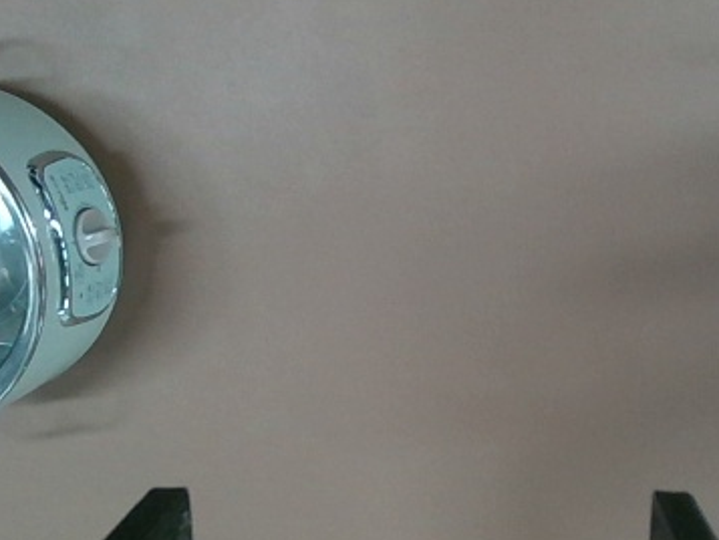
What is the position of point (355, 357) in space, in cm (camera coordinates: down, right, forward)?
(7.3, -0.2, 66.4)

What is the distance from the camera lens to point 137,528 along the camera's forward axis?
0.460ft

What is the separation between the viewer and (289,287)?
658mm

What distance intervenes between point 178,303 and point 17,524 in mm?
254

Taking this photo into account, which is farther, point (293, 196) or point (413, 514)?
point (413, 514)

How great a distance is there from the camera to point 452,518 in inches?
26.91

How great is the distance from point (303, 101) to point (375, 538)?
0.38 m

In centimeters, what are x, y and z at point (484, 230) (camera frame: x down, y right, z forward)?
(-3.2, 10.2, 62.6)

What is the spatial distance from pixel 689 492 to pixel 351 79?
45.1 cm

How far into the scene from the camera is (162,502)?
0.494 feet

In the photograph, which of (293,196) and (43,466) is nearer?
(293,196)

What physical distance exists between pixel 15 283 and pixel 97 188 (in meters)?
0.09

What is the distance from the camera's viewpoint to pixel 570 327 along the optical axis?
0.63 metres

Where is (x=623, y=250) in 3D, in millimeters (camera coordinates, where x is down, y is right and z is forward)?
(-16, 214, 614)

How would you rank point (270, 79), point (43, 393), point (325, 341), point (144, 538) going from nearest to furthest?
1. point (144, 538)
2. point (270, 79)
3. point (325, 341)
4. point (43, 393)

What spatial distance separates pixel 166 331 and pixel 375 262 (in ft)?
0.61

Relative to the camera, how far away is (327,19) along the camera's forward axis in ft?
1.99

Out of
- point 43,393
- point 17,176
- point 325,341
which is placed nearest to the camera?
point 17,176

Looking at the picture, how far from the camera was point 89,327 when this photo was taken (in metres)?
0.61

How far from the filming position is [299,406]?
68.0 cm

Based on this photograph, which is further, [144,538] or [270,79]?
[270,79]

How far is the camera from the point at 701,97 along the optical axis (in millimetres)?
579

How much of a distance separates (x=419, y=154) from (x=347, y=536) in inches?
13.40
